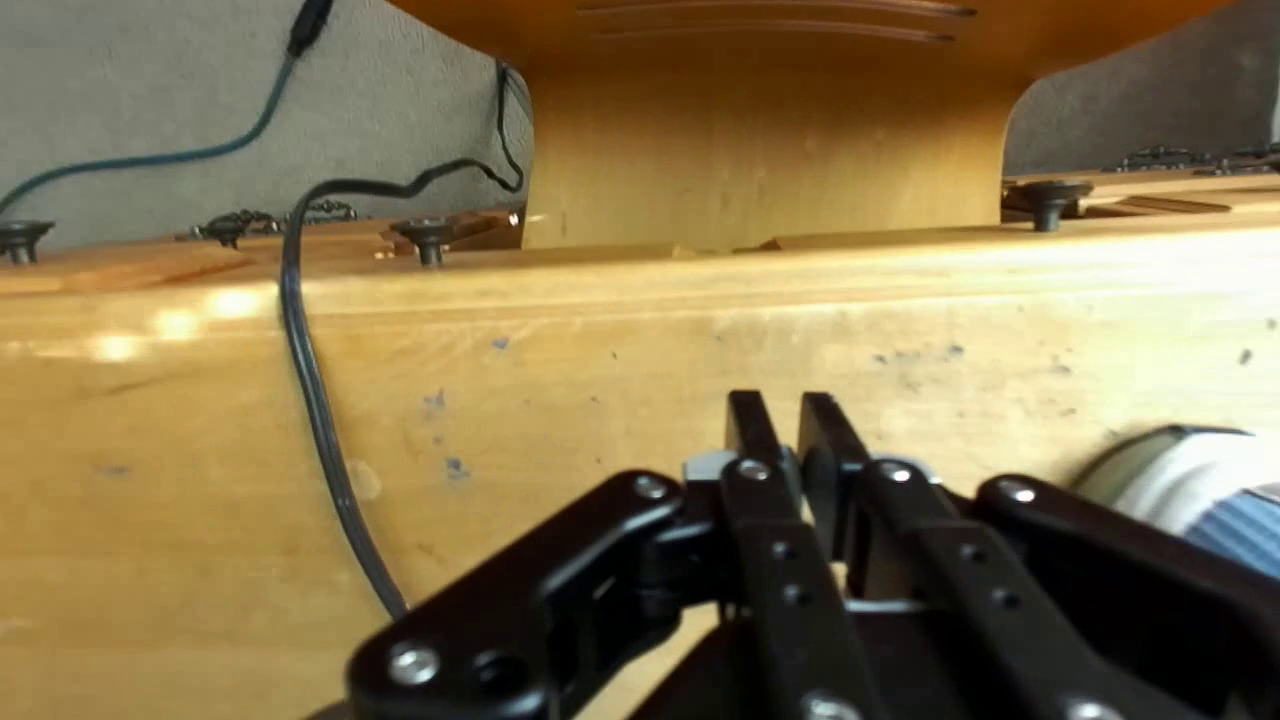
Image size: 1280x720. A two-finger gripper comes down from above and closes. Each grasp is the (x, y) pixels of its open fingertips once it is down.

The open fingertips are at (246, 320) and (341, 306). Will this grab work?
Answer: No

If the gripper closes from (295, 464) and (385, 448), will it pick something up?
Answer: Yes

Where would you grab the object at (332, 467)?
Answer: [[308, 478], [382, 461]]

